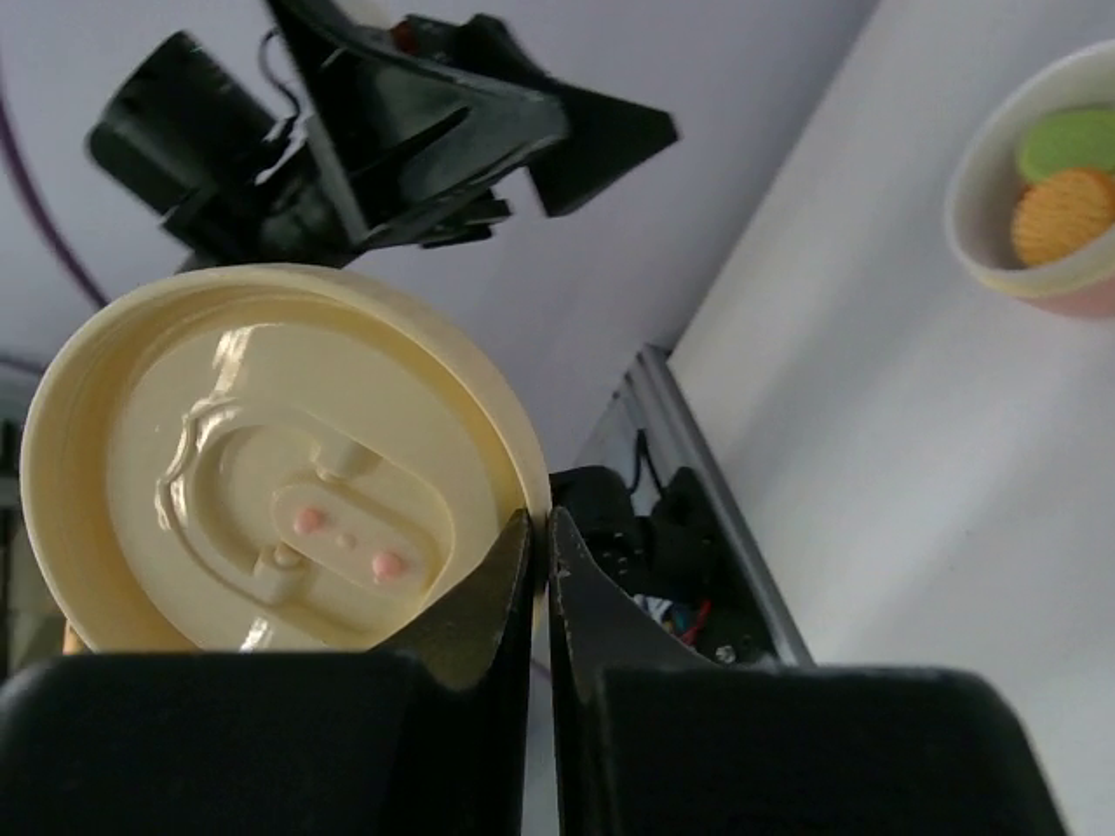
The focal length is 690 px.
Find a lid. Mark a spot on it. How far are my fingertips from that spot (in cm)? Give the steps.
Where the fingertips would meet: pixel (540, 516), depth ≈ 14.9 cm
Lid: pixel (276, 457), depth ≈ 15.1 cm
Ahead = object depth - fingertip depth = 15.1 - 14.9 = 0.2 cm
Right of the fingertips ≈ -5.9 cm
Down from the fingertips ≈ -1.3 cm
Distance = √(ahead² + right² + down²) = √(0.2² + (-5.9)² + (-1.3)²) = 6.0 cm
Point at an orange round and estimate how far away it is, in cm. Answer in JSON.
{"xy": [1067, 209], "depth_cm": 30.3}
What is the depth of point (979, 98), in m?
0.428
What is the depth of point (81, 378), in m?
0.143
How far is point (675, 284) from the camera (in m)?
0.748
